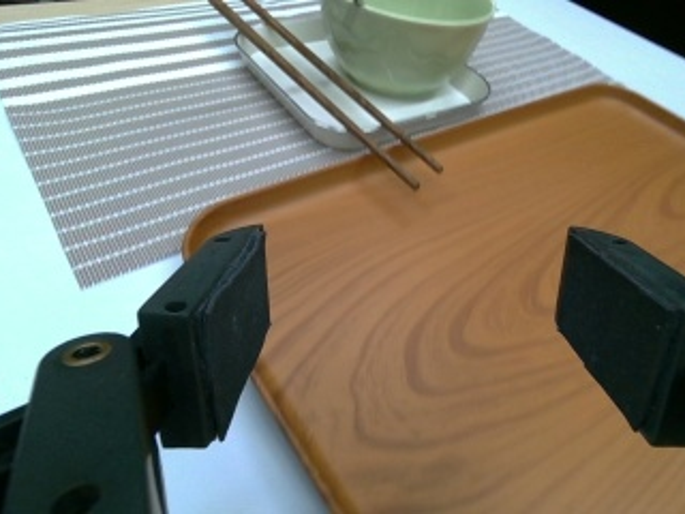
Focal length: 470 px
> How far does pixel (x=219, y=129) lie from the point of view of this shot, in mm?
Around 291mm.
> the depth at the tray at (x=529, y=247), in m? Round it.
Around 0.24m.
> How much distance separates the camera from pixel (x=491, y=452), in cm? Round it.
Around 17cm.
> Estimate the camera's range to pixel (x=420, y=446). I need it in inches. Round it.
Around 7in.
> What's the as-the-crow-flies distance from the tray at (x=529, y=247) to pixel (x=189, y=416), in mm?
Around 208mm.
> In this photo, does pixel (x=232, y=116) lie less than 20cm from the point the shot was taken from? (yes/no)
No.
